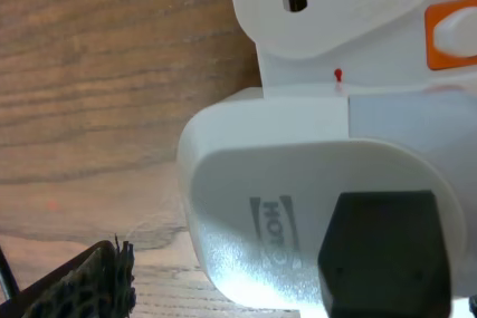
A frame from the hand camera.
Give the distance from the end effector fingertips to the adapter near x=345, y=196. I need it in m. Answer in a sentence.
The adapter near x=345, y=196 is 0.039 m away.
